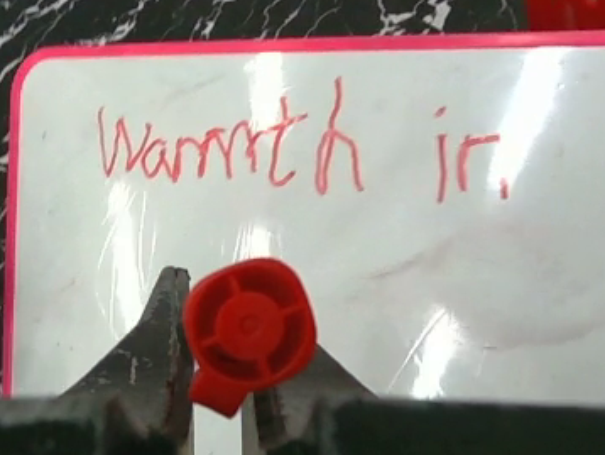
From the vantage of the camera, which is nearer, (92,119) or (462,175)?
(462,175)

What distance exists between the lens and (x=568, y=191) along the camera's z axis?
0.26m

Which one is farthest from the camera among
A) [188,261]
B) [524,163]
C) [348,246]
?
[188,261]

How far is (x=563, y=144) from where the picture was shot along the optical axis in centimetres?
25.4

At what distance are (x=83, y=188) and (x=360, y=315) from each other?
156 millimetres

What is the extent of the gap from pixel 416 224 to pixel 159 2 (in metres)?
0.45

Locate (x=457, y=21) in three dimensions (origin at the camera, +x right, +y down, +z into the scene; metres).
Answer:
(0.119, -0.160, 0.521)

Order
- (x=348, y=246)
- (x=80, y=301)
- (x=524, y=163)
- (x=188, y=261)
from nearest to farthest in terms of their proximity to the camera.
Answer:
(x=524, y=163) → (x=348, y=246) → (x=188, y=261) → (x=80, y=301)

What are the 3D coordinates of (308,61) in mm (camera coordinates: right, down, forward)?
(2, -71, 284)

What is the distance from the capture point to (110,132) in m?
0.32

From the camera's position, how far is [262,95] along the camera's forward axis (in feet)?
0.96

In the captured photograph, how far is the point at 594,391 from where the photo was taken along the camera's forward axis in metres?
0.26

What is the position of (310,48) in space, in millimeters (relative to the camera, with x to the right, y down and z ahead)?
(3, -77, 283)

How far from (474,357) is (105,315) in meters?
0.18

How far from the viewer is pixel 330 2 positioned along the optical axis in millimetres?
564

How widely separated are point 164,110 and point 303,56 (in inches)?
2.89

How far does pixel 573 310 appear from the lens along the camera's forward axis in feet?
0.84

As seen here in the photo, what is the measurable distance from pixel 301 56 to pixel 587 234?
0.13 m

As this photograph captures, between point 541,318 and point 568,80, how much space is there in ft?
0.29

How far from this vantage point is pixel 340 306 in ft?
0.94

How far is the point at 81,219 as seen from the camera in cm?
33.4

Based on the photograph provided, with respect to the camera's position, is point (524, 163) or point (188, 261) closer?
point (524, 163)

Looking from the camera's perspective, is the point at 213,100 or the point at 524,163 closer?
the point at 524,163
